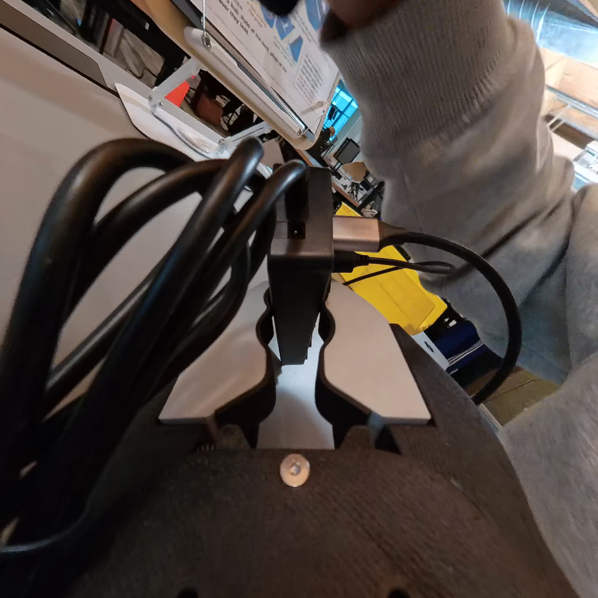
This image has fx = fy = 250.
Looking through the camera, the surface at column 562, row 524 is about fifteen centimetres away.
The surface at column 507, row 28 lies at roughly twelve centimetres from the camera.
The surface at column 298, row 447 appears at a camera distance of eighteen centimetres.
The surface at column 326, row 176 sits nine centimetres from the camera.
